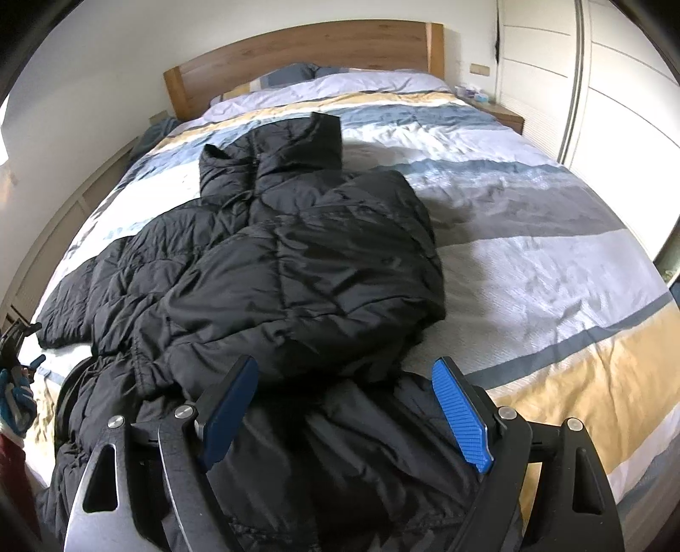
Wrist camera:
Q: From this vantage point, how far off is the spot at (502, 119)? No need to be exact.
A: 121 cm.
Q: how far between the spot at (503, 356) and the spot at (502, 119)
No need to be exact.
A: 175 cm.
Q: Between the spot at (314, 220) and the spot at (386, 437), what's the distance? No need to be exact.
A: 20 cm.
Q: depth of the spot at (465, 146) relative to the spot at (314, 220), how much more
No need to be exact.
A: 33 cm.
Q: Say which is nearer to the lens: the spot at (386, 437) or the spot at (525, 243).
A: The spot at (386, 437).
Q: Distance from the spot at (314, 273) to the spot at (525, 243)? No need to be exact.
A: 33 cm.
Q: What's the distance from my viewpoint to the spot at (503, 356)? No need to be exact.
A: 24 cm.
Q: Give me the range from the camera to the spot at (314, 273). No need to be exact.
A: 21 cm.
